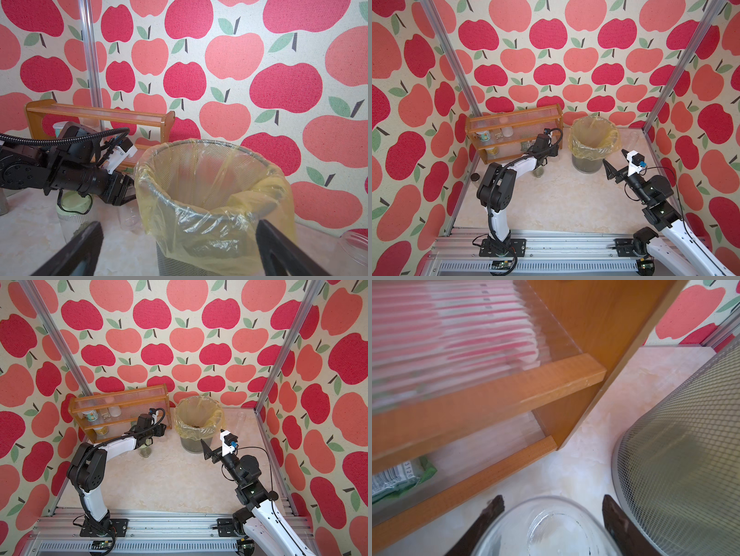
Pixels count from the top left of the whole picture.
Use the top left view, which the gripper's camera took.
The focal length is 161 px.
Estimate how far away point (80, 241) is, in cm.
7.9
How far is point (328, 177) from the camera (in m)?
0.50
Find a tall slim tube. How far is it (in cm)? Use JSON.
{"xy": [361, 254], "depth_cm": 25.8}
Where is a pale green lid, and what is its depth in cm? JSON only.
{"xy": [74, 207], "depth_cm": 37.2}
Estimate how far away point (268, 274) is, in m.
0.08
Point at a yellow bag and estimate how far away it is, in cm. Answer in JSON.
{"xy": [207, 194], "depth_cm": 41.8}
